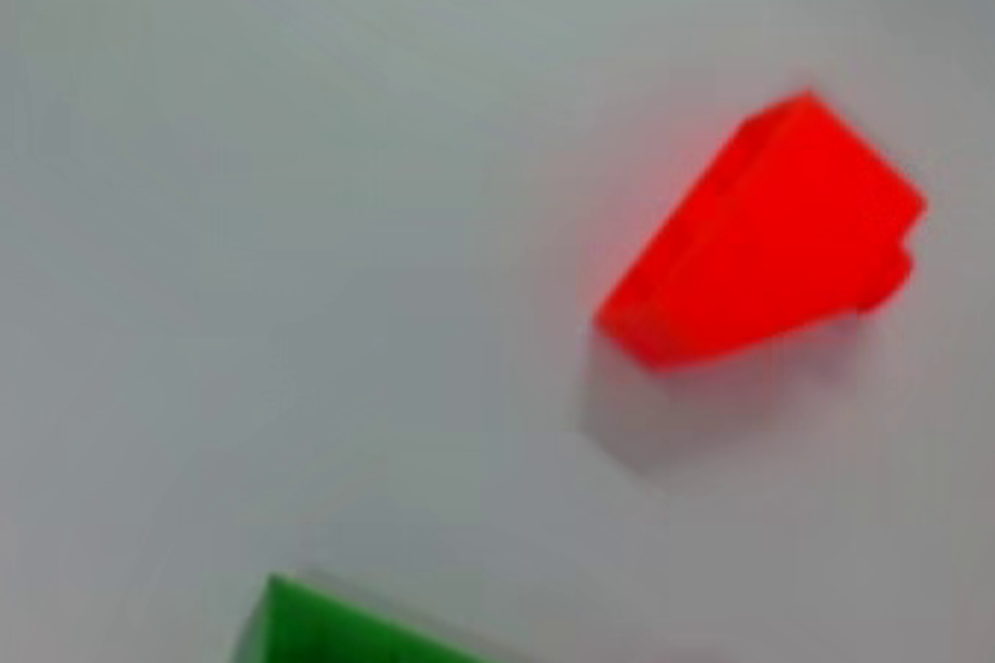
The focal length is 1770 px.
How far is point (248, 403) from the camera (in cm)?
18.8
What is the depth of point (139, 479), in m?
0.18
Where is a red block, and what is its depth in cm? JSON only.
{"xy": [758, 233], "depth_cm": 19.2}
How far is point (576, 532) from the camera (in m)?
0.19
